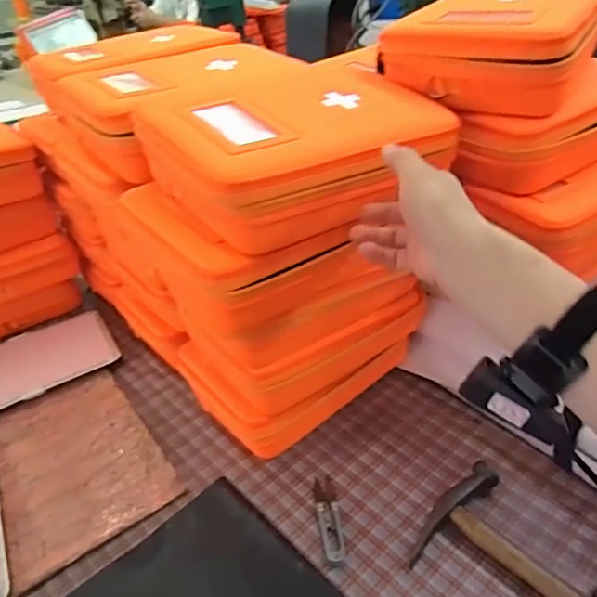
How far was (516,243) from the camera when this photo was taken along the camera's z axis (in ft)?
1.041

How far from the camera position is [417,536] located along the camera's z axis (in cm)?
49.2

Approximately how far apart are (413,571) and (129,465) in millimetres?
332

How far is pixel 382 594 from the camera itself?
17.78 inches

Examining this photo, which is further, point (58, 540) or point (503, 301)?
point (58, 540)

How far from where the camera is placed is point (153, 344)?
2.338 feet

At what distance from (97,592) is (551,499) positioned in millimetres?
462

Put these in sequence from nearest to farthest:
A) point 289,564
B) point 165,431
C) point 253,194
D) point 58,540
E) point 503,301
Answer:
point 503,301
point 253,194
point 289,564
point 58,540
point 165,431

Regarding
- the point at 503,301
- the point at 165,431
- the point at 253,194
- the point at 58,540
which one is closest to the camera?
the point at 503,301

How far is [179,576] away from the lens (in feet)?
1.545

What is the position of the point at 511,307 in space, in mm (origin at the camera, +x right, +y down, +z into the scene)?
(131, 7, 319)

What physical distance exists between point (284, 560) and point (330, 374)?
0.214 meters

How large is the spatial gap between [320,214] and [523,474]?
0.360m

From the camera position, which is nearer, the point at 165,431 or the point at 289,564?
the point at 289,564

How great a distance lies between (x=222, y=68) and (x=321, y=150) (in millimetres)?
272

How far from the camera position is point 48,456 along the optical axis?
1.998ft

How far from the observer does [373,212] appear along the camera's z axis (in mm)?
453

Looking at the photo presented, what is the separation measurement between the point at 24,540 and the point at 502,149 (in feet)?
2.063

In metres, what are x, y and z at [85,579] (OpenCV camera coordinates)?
(-0.208, 0.276, 0.488)

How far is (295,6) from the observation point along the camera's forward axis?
1.488 metres

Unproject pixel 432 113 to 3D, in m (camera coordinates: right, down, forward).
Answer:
(0.123, -0.167, 0.495)

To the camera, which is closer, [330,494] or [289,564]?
[289,564]

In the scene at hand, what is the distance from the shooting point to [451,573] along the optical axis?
1.520ft
